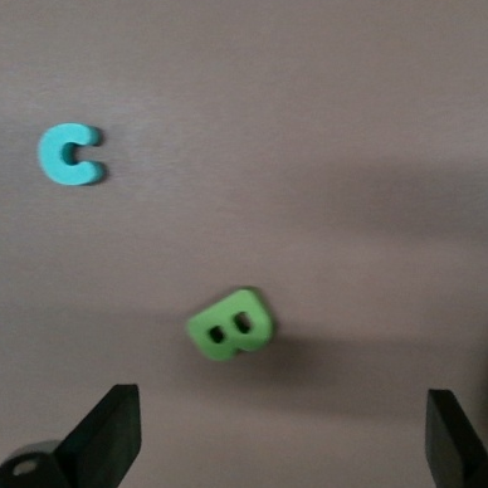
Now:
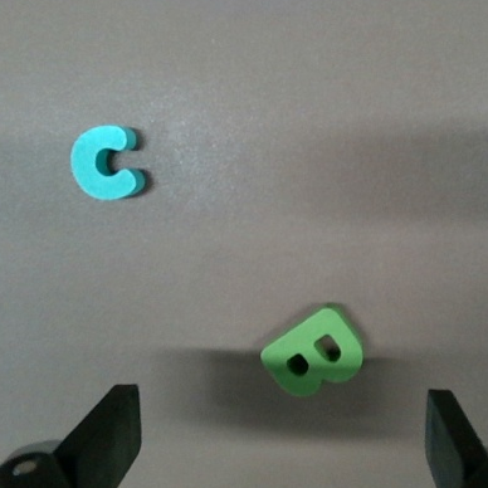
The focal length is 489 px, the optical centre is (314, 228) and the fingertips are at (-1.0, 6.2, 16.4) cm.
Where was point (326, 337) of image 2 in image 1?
[242, 314]
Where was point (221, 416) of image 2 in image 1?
[146, 372]
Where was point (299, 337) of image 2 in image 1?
[219, 312]
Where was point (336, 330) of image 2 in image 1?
[251, 308]
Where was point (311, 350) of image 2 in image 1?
[228, 323]
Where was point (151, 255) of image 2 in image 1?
[101, 235]
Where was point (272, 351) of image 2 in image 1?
[195, 321]
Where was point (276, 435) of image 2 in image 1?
[193, 393]
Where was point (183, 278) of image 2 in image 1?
[126, 256]
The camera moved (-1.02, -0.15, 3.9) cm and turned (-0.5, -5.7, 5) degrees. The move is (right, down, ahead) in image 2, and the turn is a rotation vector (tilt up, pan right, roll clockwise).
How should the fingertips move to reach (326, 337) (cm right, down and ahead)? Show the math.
In image 1: (242, 314)
Lens distortion: small
With the camera's turn undone = (242, 314) rotated by (0.5, 5.7, -5) degrees = (299, 313)
Parallax in x = 299 − 326 = -27 px
Pixels from centre = 299 − 314 = -15 px
Depth = (focal length × move right − pixels from centre × move ahead) / parallax = (489 × (-1.02) − (-15) × 3.9) / (-27) = (-498.78 − (-58.5)) / (-27) = -440.28 / (-27) = 16.3 cm
Right of the camera = (x − centre x) × depth / focal length = (326 − 314) × 16.3 / 489 = 0.4 cm
Down from the camera = (y − centre y) × depth / focal length = (337 − 228) × 16.3 / 489 = 3.6 cm
From the fingertips = (right, down, depth) − fingertips = (0.4, 3.6, 16.3) − (-1.0, 6.2, 16.4) = (1.4, -2.6, -0.1) cm
Between the fingers? no
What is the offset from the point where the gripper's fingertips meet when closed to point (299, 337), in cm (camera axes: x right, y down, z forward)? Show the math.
In image 1: (219, 312)
Lens distortion: small
With the camera's turn undone = (219, 312) rotated by (0.5, 5.7, -5) degrees = (276, 312)
Parallax in y = 312 − 337 = -25 px
Pixels from centre = 312 − 228 = 84 px
Depth = (focal length × move down − pixels from centre × move ahead) / parallax = (489 × (-0.15) − 84 × 3.9) / (-25) = (-73.35 − 327.6) / (-25) = -400.95 / (-25) = 16.0 cm
Right of the camera = (x − centre x) × depth / focal length = (299 − 314) × 16.0 / 489 = -0.5 cm
Down from the camera = (y − centre y) × depth / focal length = (337 − 228) × 16.0 / 489 = 3.6 cm
From the fingertips = (right, down, depth) − fingertips = (-0.5, 3.6, 16.0) − (-1.0, 6.2, 16.4) = (0.5, -2.6, -0.4) cm
Between the fingers? no
